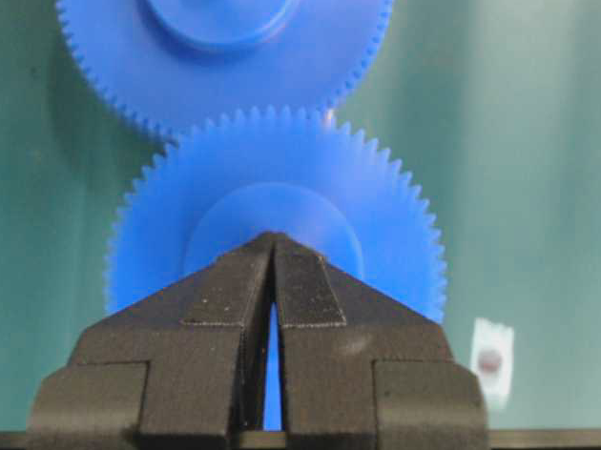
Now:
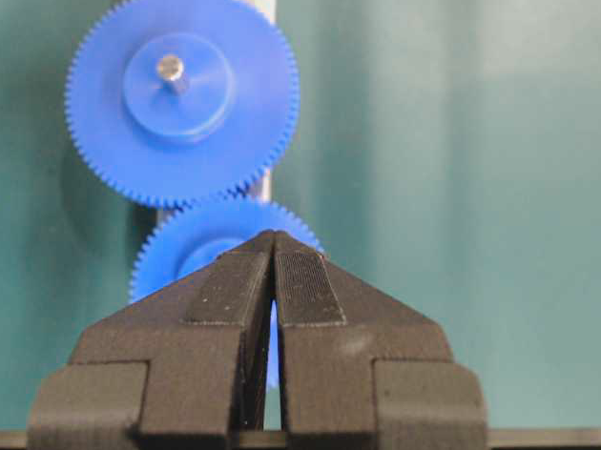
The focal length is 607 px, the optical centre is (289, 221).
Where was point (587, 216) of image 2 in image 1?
out of view
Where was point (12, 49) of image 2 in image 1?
out of view
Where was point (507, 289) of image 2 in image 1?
out of view
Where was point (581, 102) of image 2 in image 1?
out of view
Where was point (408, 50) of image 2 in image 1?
out of view
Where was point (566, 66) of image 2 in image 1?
out of view
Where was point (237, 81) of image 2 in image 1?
out of view
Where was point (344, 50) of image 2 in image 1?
out of view
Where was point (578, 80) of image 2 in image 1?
out of view
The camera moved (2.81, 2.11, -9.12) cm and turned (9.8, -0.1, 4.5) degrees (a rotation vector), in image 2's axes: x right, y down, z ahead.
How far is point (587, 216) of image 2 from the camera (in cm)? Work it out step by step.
Same point in image 1: out of view, so can't triangulate
Depth ≈ 35.0 cm
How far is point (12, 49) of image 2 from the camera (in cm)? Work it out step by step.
Same point in image 1: out of view, so can't triangulate
Depth ≈ 40.5 cm
